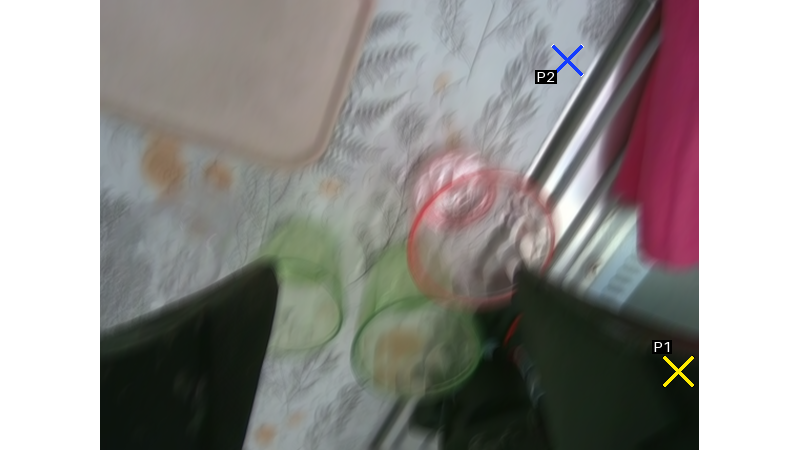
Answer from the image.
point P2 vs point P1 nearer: point P1
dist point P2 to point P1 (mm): 261
